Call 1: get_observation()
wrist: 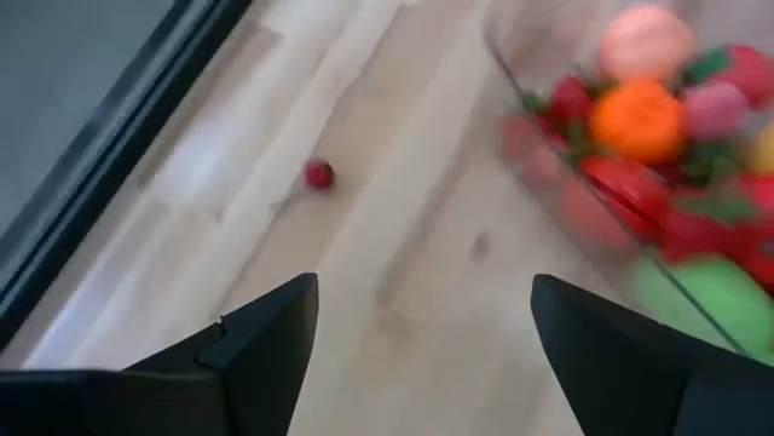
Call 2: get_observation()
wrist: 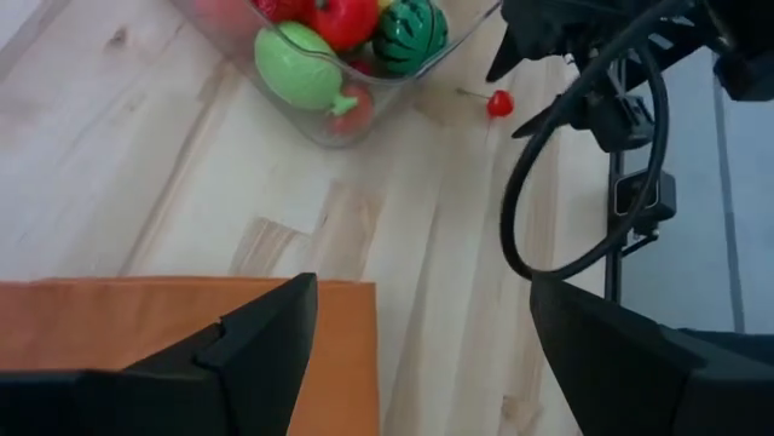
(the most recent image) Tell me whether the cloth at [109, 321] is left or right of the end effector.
left
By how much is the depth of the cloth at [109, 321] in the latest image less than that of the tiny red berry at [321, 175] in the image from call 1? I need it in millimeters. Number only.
73
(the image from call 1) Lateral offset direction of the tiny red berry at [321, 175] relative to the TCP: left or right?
left
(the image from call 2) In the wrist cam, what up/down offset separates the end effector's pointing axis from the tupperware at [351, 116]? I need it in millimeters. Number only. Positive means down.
-30
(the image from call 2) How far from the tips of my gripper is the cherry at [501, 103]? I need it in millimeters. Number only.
299
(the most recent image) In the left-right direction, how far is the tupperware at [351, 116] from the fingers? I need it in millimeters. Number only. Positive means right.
-40
